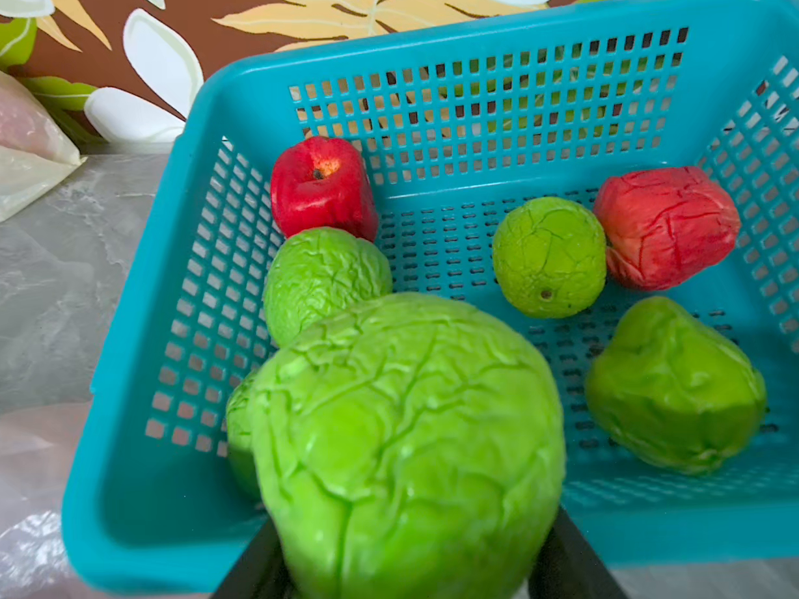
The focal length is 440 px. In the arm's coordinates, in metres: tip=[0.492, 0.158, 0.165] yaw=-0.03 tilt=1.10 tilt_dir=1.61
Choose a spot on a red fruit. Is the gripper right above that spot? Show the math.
Red fruit: pixel (670, 220)
Where the gripper would land: (415, 513)
Offset right in the image ≈ 0.122 m
Offset up in the image ≈ 0.137 m
Image right, in the arm's axes = (cos(yaw), sin(yaw)) = (cos(-0.03), sin(-0.03)) = (1.000, -0.030)
Image up, in the arm's axes = (-sin(yaw), cos(yaw)) = (0.030, 1.000)
Move = offset right × image right + offset up × image up = 0.122 × (1.000, -0.030) + 0.137 × (0.030, 1.000) = (0.126, 0.133) m
New position = tip + move = (0.492, 0.158) + (0.126, 0.133) = (0.618, 0.291) m
Length of the move = √(0.126² + 0.133²) = 0.183 m
Lined up (within 0.02 m)? 0.183 ≥ 0.02, so no
